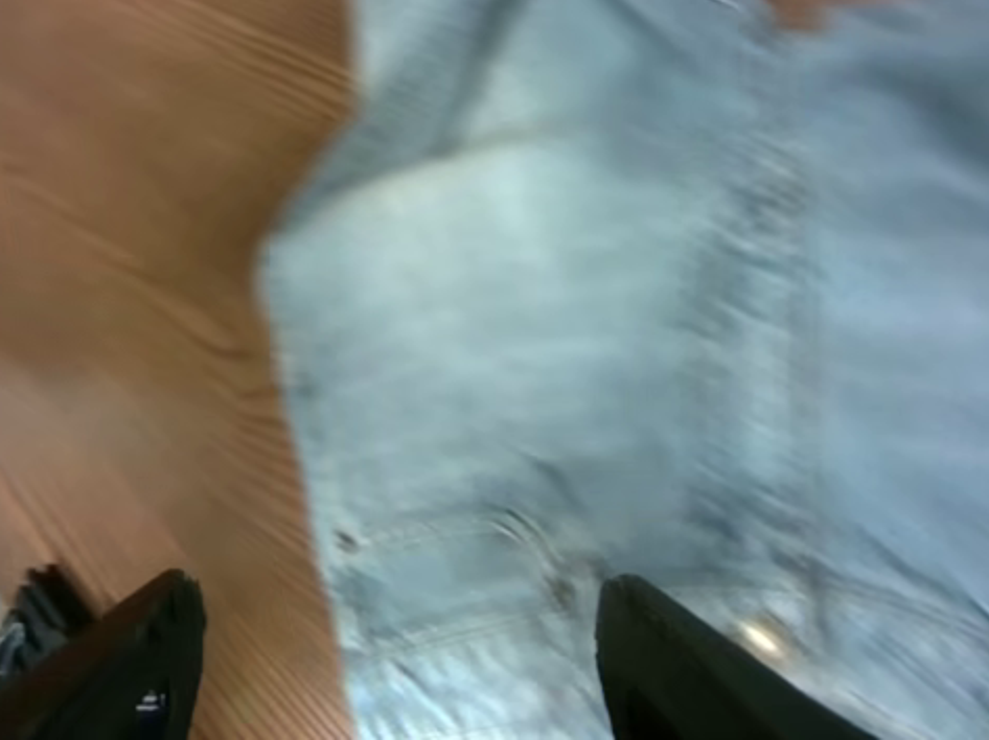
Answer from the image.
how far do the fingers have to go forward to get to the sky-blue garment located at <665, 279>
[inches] 8
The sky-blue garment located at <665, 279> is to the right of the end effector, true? yes
